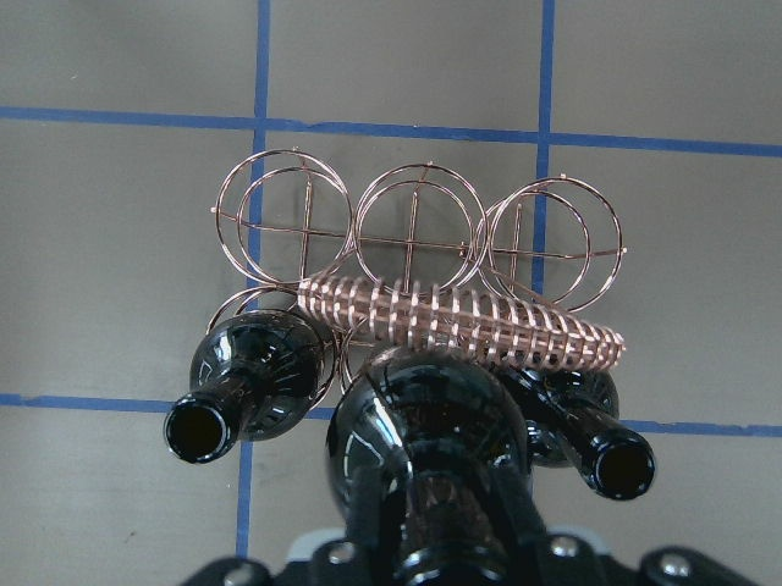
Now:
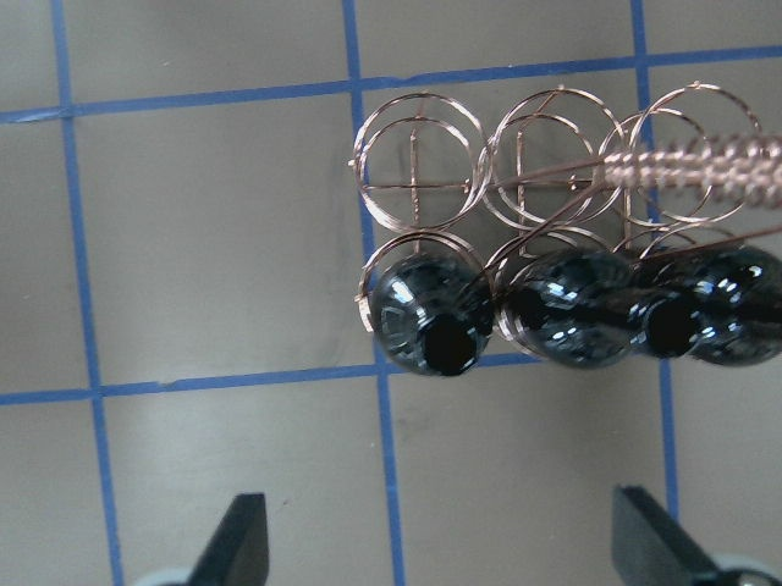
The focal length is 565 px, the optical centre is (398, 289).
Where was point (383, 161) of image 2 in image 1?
[277, 202]
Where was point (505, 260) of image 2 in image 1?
hidden
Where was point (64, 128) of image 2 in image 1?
out of view
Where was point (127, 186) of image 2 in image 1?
[17, 193]
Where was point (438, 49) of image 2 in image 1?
[345, 100]
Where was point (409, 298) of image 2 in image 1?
[228, 357]
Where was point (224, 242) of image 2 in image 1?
[106, 262]
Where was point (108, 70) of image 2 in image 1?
[15, 76]
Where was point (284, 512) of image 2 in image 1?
[131, 543]
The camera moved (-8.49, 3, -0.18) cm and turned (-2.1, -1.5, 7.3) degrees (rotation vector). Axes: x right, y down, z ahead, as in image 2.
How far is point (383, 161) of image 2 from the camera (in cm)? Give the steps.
Match in image 1: (277, 202)
Lens distortion: small
Corrected for the turn = (277, 202) rotated by (2.1, 1.5, -7.3) degrees = (280, 196)
Parallax in x = 280 - 383 = -103 px
Pixels from centre = 280 - 398 = -118 px
Depth = (focal length * move right - pixels from centre * move ahead) / parallax = (565 * (-8.49) - (-118) * (-0.18)) / (-103) = (-4796.85 - 21.24) / (-103) = -4818.09 / (-103) = 46.8 cm
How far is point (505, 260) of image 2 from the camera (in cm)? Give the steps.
Match in image 1: hidden, so can't triangulate
Depth ≈ 46.8 cm
